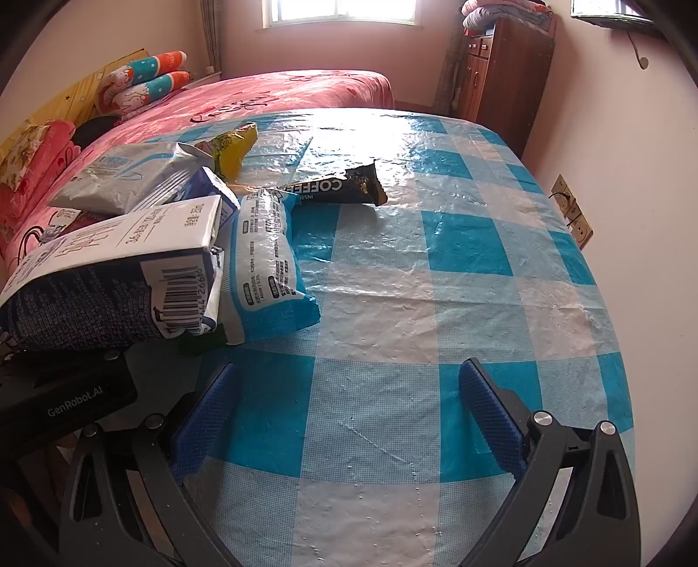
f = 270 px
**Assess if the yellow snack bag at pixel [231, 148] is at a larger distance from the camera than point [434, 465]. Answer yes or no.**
yes

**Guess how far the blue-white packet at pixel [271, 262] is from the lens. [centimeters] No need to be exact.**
~12 cm

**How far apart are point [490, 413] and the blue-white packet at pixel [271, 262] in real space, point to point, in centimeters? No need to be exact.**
~11 cm

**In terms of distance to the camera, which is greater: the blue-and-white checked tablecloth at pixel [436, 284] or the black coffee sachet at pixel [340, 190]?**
the black coffee sachet

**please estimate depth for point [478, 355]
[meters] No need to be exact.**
~0.12 m

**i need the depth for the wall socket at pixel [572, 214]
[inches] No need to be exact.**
~26 in

